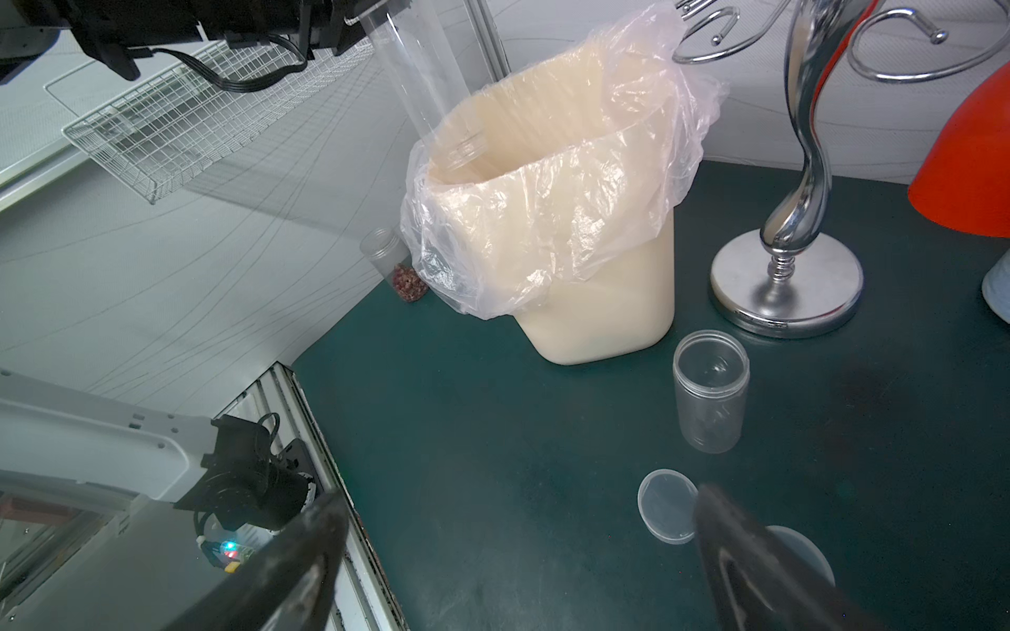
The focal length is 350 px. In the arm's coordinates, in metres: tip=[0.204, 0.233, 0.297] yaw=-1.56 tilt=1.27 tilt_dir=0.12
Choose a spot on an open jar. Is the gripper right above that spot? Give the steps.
Open jar: at (710, 392)
Going straight down, the gripper lands at: (638, 627)
Gap right in the picture ~ 0.092 m
Gap up in the picture ~ 0.115 m
Picture right, in the arm's axes = (cos(yaw), sin(yaw)) = (cos(-1.56), sin(-1.56)) = (0.011, -1.000)
Picture up, in the arm's axes = (-sin(yaw), cos(yaw)) = (1.000, 0.011)
Move = gap right * picture right + gap up * picture up = 0.092 * (0.011, -1.000) + 0.115 * (1.000, 0.011) = (0.116, -0.091) m
Goal = tip + move = (0.204, 0.233) + (0.116, -0.091) = (0.320, 0.142) m
Length of the move = sqrt(0.116**2 + (-0.091)**2) = 0.147 m
Lined up (within 0.02 m)? 0.147 >= 0.02, so no
